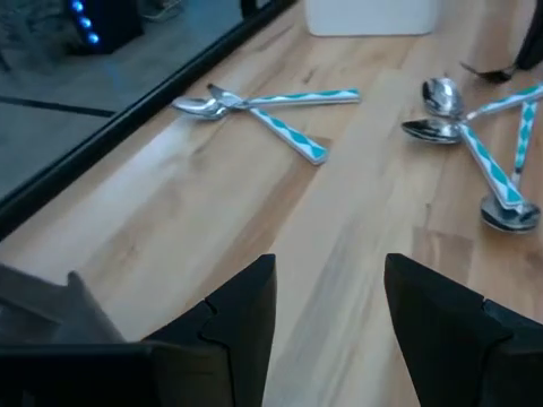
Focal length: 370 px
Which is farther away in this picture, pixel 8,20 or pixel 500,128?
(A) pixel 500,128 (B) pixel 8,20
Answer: (B)
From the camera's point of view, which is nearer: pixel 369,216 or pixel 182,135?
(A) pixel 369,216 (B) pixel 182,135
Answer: (A)
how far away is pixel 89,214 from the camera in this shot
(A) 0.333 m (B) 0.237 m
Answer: (A)
